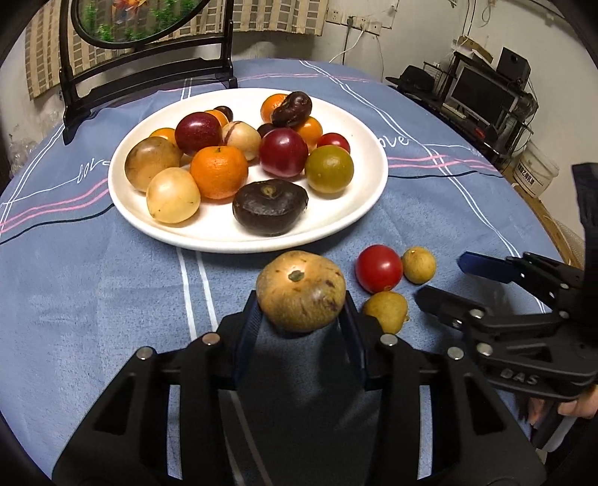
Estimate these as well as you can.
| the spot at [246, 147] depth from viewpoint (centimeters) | 17 |
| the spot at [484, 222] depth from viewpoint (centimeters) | 21 |
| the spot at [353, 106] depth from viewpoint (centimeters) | 33 |
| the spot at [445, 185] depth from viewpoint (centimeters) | 23 |
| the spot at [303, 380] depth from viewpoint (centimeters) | 10 |
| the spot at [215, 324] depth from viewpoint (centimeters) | 12 |
